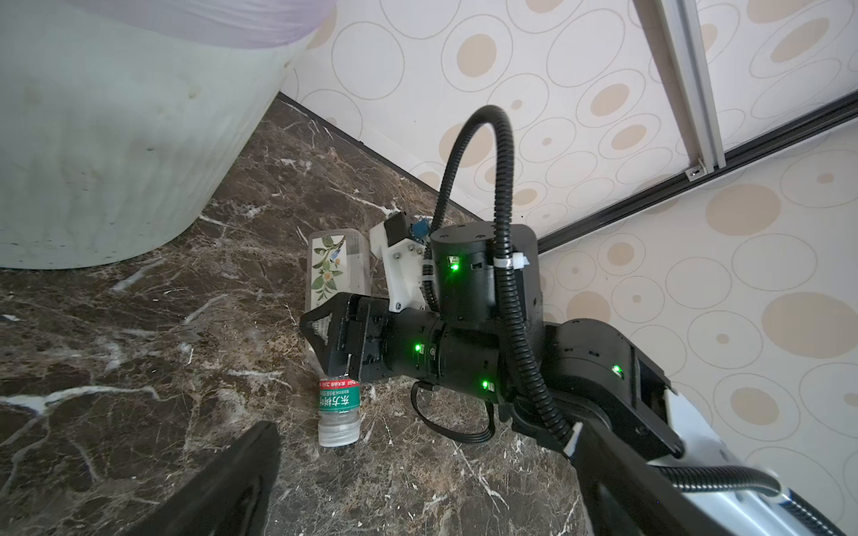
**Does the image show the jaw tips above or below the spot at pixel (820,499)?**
Above.

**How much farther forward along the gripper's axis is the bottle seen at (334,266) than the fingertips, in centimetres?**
24.6 cm.

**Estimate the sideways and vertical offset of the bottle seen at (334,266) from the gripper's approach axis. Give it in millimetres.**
Left 101 mm; down 65 mm.

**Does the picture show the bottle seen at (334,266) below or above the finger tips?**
Above.

